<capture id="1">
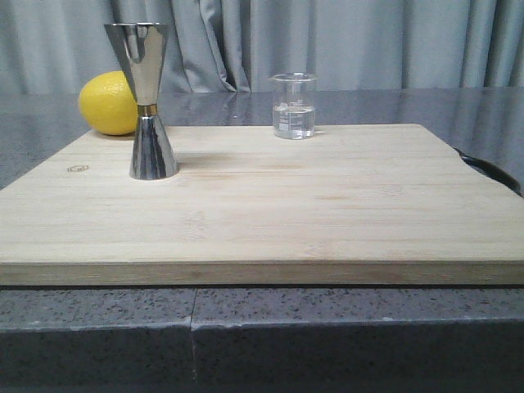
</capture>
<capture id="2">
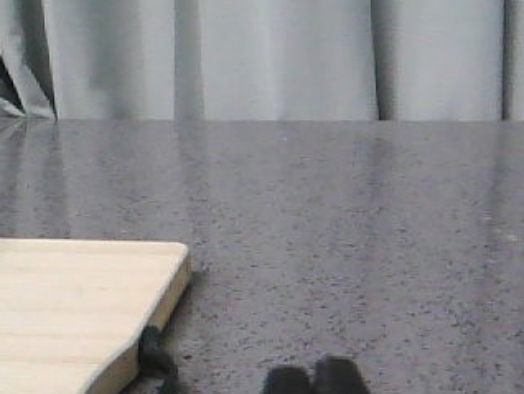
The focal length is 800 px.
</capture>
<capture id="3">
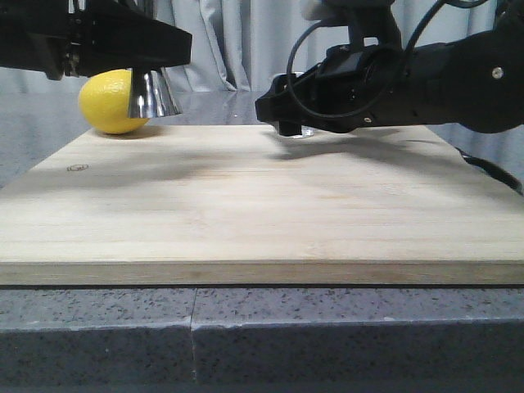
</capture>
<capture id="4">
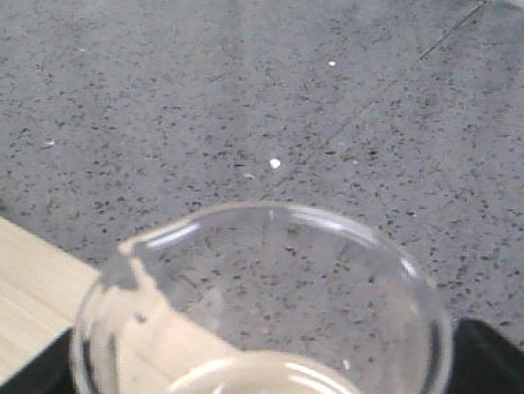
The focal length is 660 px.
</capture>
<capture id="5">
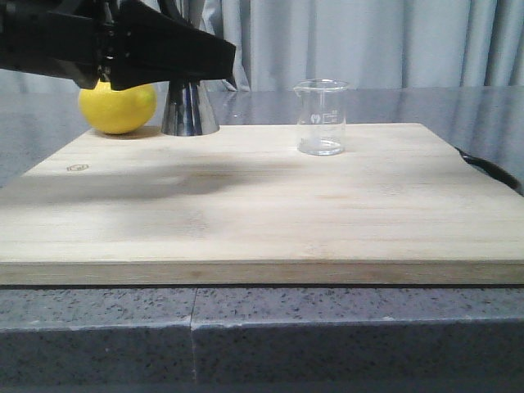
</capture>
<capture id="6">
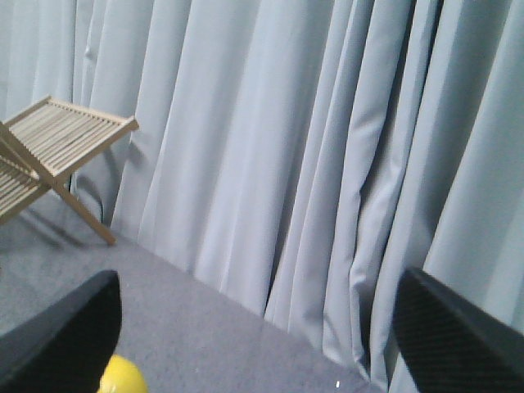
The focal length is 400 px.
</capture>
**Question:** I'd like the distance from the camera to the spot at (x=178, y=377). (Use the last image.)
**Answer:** Along the camera's viewing axis, the spot at (x=178, y=377) is 489 millimetres out.

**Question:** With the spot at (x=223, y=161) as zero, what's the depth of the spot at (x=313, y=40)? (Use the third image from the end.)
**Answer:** Compared with the spot at (x=223, y=161), the spot at (x=313, y=40) is farther from the lens by 101 millimetres.

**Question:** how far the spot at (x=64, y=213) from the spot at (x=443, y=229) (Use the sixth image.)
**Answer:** From the spot at (x=64, y=213) to the spot at (x=443, y=229) it is 905 millimetres.

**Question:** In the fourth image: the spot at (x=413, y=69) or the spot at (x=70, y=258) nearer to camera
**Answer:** Looking at the spot at (x=413, y=69) and the spot at (x=70, y=258), what sits nearer the lens is the spot at (x=70, y=258).

